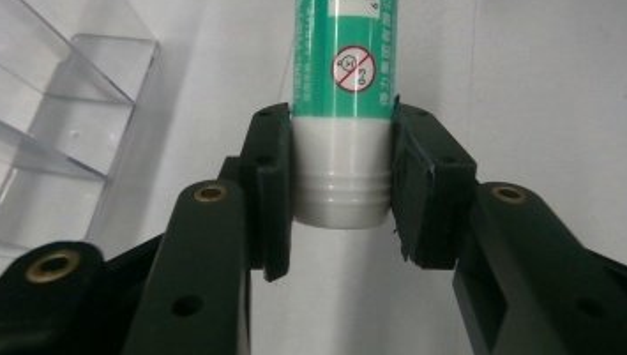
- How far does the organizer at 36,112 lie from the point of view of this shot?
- 20.9 cm.
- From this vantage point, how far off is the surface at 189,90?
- 20.2 cm.
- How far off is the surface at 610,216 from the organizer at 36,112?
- 28.5 cm.
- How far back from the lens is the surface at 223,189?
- 7.2 cm.
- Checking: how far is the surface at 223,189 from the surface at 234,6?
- 17.9 cm.
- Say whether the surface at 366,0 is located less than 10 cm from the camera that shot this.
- Yes.
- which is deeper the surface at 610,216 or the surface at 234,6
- The surface at 234,6.
